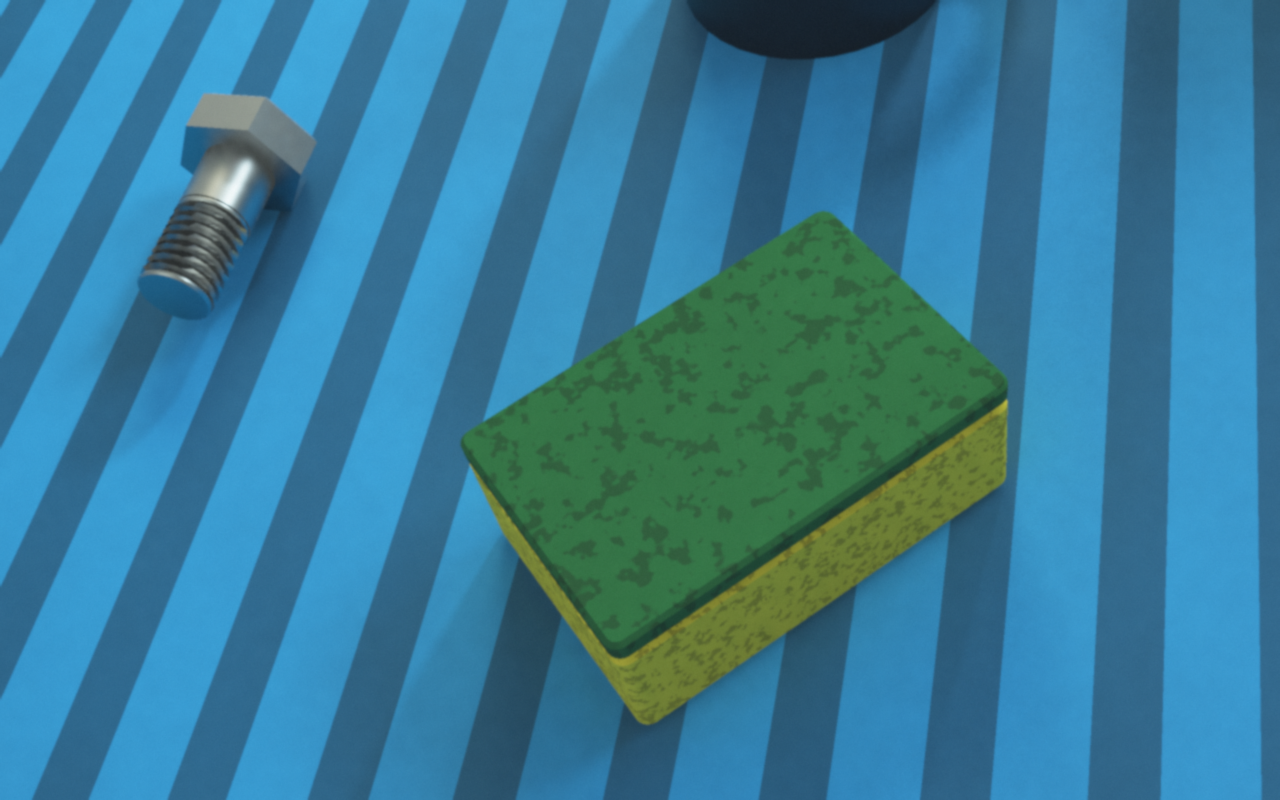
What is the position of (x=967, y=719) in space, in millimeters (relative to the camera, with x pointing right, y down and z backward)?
(64, 63, -312)

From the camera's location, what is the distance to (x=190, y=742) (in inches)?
13.37

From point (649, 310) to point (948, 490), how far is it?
0.094 metres

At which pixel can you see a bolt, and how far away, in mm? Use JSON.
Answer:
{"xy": [224, 197], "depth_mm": 400}

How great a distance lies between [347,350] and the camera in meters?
0.395

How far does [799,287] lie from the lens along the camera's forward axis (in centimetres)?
33.3

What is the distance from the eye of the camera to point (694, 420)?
31.8 centimetres

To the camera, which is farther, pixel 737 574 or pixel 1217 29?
pixel 1217 29

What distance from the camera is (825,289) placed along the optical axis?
1.087 feet

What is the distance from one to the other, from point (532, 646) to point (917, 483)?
0.292ft

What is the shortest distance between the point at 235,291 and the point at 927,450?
0.196 meters

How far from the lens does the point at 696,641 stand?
1.009ft

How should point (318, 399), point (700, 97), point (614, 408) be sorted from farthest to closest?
point (700, 97) → point (318, 399) → point (614, 408)

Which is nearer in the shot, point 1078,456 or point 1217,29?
point 1078,456

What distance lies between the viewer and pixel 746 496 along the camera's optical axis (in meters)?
0.306

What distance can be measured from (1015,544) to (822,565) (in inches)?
1.77

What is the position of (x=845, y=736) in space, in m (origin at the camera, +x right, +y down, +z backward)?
(0.041, 0.067, -0.314)

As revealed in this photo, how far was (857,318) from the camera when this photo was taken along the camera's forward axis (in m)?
0.326
